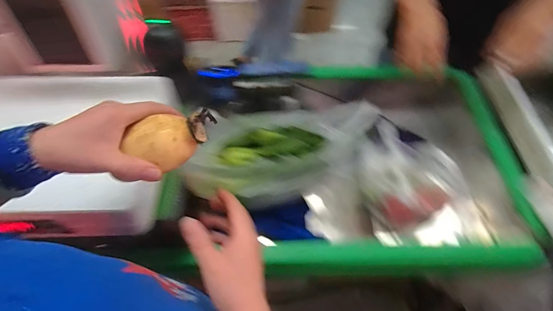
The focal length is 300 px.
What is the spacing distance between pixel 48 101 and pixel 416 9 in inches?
30.26

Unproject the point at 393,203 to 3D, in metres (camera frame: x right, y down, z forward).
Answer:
(0.288, 0.118, 0.734)

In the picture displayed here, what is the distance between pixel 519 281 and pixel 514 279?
1.1 centimetres

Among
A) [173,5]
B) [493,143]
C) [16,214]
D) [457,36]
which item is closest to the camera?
[16,214]

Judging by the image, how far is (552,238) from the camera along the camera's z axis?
1.889 ft

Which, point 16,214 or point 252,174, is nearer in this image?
point 16,214

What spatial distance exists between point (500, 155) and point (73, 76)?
0.90 meters

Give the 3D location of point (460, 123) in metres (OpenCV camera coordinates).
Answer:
(0.688, -0.121, 1.113)

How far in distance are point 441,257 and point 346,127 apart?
1.043 feet

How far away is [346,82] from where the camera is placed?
0.85m

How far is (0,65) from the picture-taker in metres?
0.58

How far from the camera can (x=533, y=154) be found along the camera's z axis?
2.185 ft

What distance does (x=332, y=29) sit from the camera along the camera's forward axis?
7.156 ft

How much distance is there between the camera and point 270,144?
1.940 feet

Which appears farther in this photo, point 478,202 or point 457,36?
point 457,36

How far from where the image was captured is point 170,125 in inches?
12.15

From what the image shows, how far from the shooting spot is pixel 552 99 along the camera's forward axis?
795mm

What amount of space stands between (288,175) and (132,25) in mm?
390

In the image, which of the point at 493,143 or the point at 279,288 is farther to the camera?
the point at 279,288

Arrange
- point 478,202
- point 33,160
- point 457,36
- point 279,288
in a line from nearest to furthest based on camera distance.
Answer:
point 33,160 → point 478,202 → point 457,36 → point 279,288

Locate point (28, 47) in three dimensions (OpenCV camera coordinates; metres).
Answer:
(-0.459, -0.201, 0.554)

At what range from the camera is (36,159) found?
27.6cm

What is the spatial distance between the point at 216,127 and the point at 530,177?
2.164 feet
